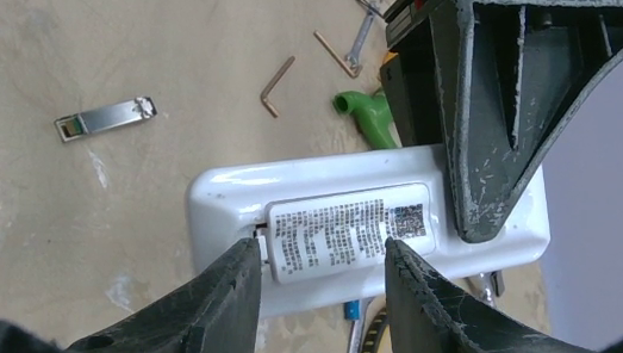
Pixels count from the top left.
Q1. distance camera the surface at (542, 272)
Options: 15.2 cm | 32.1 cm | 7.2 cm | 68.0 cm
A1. 68.0 cm

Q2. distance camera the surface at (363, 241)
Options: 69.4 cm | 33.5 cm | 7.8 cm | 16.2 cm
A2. 16.2 cm

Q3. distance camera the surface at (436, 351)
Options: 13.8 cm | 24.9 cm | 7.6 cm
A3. 7.6 cm

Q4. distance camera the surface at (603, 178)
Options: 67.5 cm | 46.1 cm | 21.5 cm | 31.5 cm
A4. 67.5 cm

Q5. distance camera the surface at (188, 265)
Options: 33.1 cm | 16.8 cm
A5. 33.1 cm

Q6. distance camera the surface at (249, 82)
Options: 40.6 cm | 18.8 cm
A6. 40.6 cm

